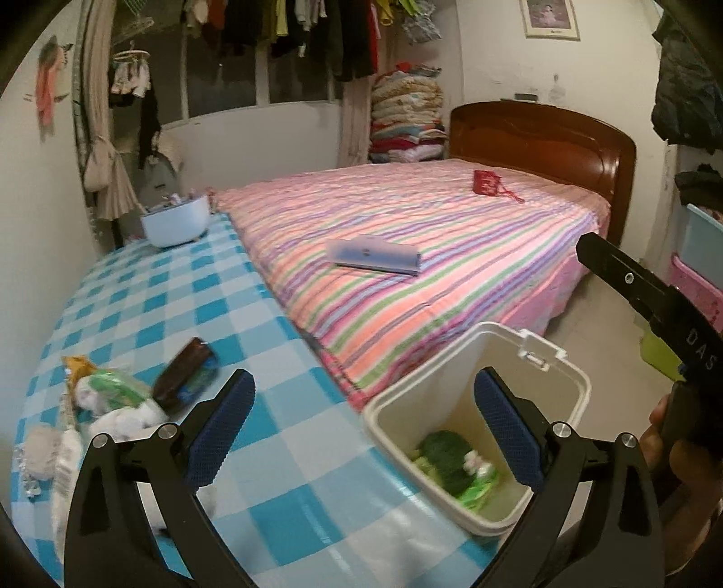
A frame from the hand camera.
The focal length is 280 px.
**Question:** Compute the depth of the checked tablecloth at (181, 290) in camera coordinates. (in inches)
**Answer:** 17.6 inches.

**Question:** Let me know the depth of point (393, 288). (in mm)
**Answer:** Maybe 405 millimetres.

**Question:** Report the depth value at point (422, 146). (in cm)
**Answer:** 229.1 centimetres.

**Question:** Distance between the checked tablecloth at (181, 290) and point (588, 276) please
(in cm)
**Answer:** Estimated: 192.2 centimetres.

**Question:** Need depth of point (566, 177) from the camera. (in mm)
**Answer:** Maybe 1445 millimetres.

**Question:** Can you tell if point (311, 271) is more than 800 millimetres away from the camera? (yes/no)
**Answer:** No

